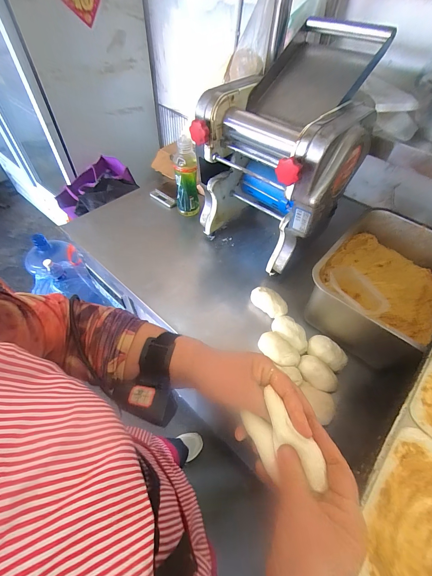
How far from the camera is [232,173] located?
0.69 meters

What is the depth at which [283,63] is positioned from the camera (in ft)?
1.95

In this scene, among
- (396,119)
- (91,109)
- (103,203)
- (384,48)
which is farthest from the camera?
(91,109)

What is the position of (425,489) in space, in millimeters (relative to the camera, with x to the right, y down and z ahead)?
(244, 234, 306)

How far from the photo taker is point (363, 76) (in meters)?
0.52

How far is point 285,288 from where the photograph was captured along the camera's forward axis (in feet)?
2.37

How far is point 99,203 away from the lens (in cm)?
92.2

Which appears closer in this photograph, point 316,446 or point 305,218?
point 316,446

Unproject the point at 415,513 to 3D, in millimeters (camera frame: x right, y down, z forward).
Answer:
(223, 252, 294)

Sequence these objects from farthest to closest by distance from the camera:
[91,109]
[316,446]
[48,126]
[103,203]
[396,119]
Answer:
[91,109] > [48,126] > [103,203] > [396,119] > [316,446]

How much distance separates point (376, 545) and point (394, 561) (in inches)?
0.72

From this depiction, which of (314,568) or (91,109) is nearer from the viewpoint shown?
(314,568)

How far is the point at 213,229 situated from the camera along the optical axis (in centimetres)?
76.9

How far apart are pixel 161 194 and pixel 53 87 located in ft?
2.31

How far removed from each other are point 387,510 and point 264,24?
90.5 cm

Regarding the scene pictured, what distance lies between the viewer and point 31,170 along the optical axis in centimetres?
161.8

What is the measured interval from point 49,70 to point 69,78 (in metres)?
0.07

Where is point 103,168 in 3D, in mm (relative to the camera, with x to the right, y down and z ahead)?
(-517, -549, 1206)

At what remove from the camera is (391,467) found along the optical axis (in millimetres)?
319

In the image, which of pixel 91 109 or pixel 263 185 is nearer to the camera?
pixel 263 185

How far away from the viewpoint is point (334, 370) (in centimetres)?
53.4

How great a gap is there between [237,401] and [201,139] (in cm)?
48.9

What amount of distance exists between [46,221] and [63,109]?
998 millimetres
